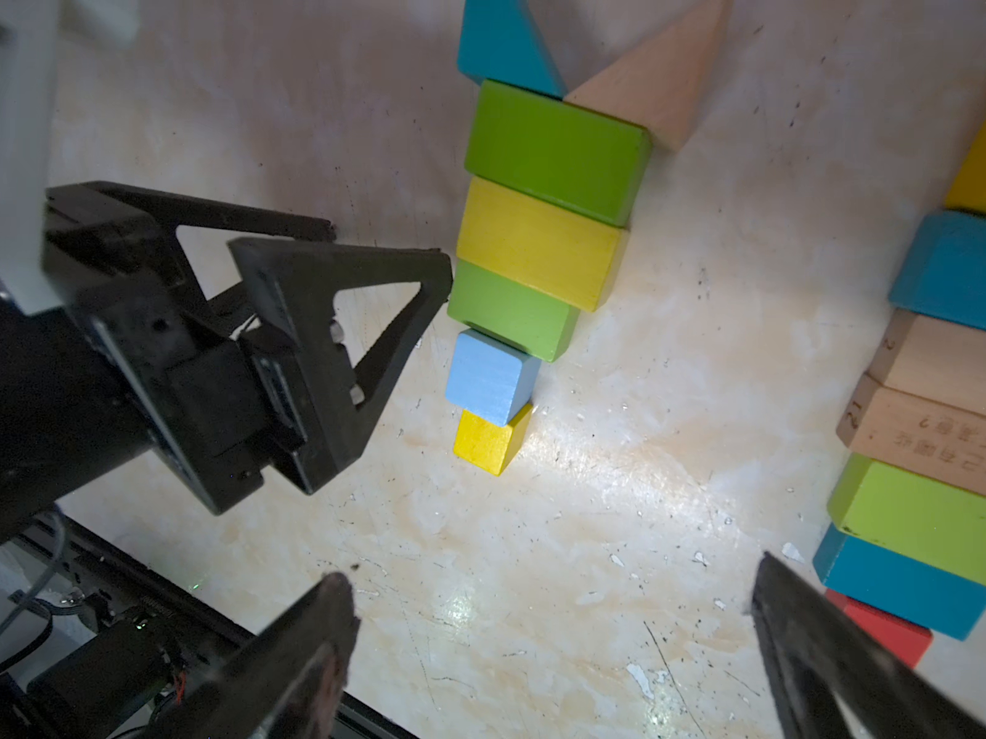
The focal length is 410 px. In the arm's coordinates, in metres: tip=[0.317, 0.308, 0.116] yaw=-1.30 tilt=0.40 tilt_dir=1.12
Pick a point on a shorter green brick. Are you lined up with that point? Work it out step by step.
Shorter green brick: pixel (511, 313)
Where the gripper would land: (625, 427)
Gap right in the image ~ -0.043 m
Gap up in the image ~ 0.050 m
Image right, in the arm's axes = (cos(yaw), sin(yaw)) = (cos(-1.30), sin(-1.30)) = (0.267, -0.964)
Image up, in the arm's axes = (-sin(yaw), cos(yaw)) = (0.964, 0.267)
Move = gap right * image right + gap up * image up = -0.043 * (0.267, -0.964) + 0.050 * (0.964, 0.267) = (0.037, 0.055) m
Goal = tip + move = (0.317, 0.308) + (0.037, 0.055) = (0.354, 0.363) m
Length of the move = sqrt(0.037**2 + 0.055**2) = 0.066 m
Lined up (within 0.02 m)? 0.066 >= 0.02, so no
